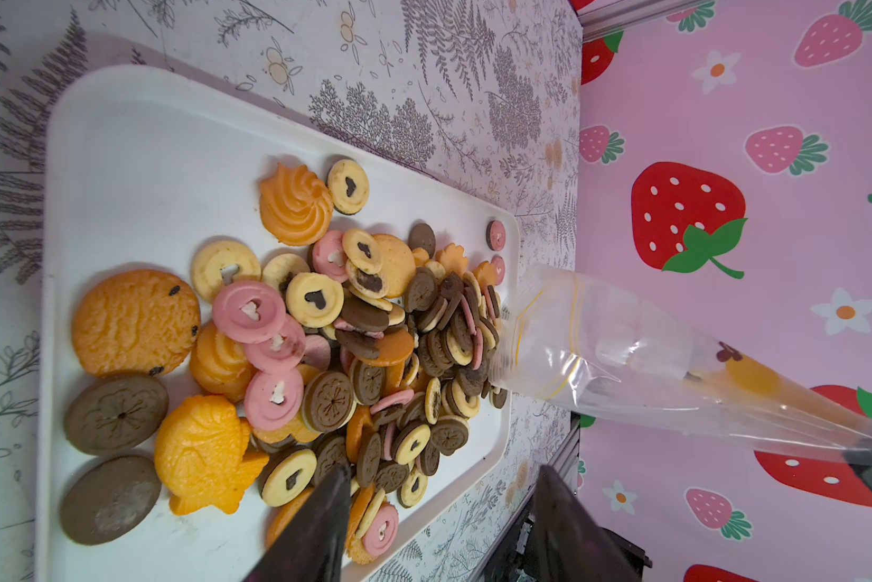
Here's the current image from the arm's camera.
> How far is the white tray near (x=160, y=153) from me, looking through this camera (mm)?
150
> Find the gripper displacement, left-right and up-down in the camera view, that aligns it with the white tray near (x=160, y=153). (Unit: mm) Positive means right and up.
-121, +64
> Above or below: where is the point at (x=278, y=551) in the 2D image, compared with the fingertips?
below
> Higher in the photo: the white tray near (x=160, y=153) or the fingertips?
the white tray near (x=160, y=153)
